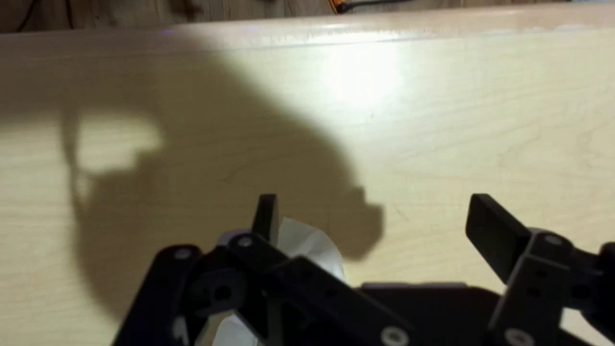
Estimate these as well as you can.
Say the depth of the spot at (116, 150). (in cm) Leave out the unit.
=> 30.0
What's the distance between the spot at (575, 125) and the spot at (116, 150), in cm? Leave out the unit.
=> 40.7
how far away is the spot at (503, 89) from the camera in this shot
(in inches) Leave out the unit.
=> 12.4
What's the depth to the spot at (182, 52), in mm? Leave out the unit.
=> 293
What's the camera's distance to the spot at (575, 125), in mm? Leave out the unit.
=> 322
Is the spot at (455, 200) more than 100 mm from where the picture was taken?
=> yes
